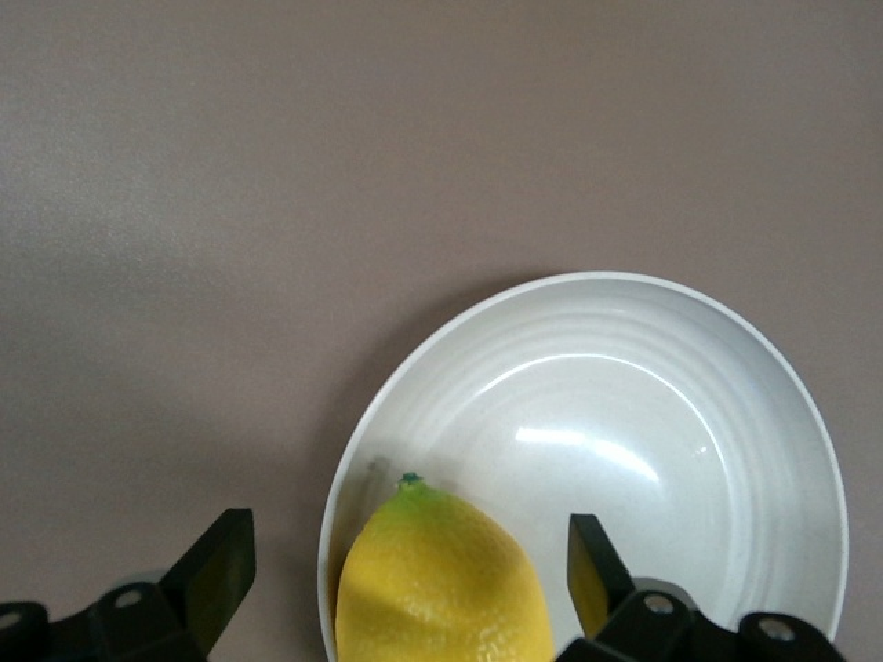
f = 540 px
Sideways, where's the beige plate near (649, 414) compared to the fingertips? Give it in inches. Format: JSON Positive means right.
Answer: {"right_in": 3.5}
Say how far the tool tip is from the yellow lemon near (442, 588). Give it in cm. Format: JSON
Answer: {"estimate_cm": 3.0}
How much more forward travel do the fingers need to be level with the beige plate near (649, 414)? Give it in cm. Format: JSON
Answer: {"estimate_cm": 4.2}
